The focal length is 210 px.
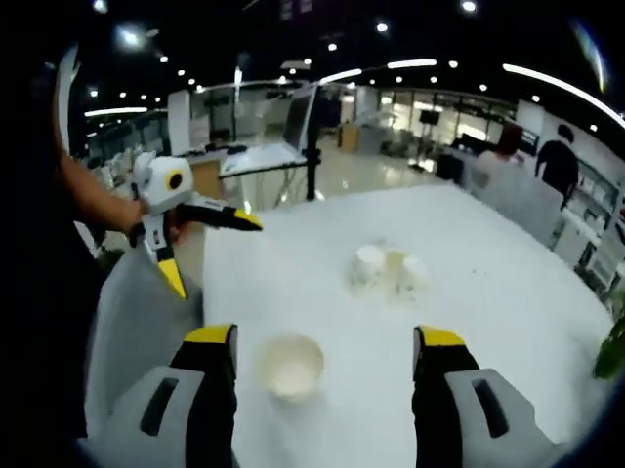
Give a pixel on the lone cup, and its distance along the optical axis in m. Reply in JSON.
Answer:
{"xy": [291, 366], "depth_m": 0.172}

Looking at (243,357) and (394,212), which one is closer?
(243,357)

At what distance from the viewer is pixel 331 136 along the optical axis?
562.9 cm

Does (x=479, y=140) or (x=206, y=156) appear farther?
(x=479, y=140)

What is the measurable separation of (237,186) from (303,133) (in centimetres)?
181.7

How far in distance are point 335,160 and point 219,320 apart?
477.1cm

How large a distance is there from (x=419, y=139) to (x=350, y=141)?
1951mm

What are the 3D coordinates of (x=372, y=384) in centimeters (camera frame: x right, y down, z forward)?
(6.9, 20.6, 22.9)

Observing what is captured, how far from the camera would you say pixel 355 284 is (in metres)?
0.358

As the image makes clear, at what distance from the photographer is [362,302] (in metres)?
0.358

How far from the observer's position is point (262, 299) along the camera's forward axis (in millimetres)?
356

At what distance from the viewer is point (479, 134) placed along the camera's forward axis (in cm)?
365.8

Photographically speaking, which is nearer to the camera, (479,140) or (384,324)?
(384,324)

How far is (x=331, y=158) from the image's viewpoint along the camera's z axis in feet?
15.796

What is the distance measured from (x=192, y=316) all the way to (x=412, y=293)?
1.281ft

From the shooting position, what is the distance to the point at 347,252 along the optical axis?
1.580 ft

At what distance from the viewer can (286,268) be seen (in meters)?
0.428

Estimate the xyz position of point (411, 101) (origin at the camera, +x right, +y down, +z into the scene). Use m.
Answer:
(2.417, -3.684, 4.368)
